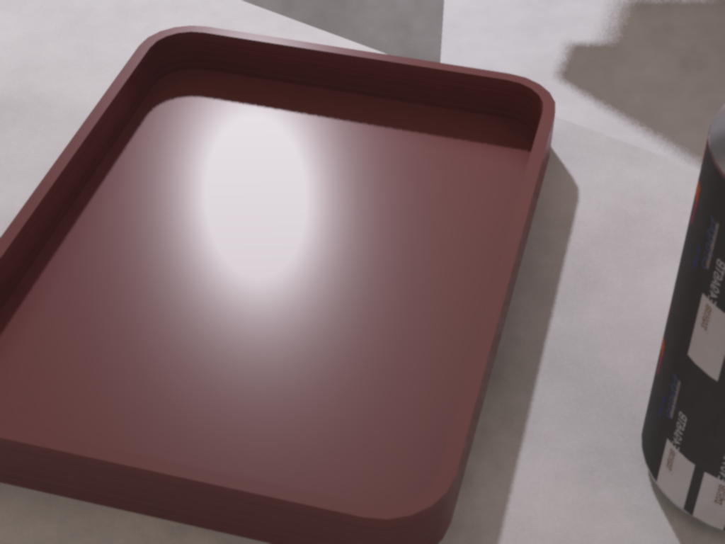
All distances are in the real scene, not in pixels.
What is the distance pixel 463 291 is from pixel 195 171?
0.119 meters

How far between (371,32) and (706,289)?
0.495m

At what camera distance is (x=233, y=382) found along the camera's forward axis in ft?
1.436

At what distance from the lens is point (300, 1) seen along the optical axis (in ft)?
2.577

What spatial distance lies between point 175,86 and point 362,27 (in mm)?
272

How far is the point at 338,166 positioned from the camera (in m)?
0.524

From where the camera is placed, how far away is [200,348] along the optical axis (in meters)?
0.449

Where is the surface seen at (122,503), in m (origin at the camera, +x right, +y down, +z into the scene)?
(-0.070, 0.068, 0.400)

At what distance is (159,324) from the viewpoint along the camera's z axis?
18.00 inches

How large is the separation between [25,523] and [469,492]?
0.429 feet

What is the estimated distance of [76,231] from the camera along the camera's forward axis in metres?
0.493

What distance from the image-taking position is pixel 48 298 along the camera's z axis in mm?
466

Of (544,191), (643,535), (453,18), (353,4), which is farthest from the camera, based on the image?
(453,18)

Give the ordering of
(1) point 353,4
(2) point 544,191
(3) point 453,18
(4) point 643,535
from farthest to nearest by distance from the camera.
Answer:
(3) point 453,18 → (1) point 353,4 → (2) point 544,191 → (4) point 643,535

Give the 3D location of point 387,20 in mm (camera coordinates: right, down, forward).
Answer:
(15, -150, 819)

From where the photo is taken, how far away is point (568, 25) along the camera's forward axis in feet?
3.123

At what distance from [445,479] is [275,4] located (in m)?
0.454

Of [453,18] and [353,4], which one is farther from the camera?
[453,18]

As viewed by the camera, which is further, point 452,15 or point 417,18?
point 452,15

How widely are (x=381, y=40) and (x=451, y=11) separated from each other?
15.3cm

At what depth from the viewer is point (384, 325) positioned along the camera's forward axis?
1.505ft

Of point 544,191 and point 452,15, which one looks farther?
point 452,15

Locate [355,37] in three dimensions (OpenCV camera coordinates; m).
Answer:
(-0.004, -0.140, 0.817)
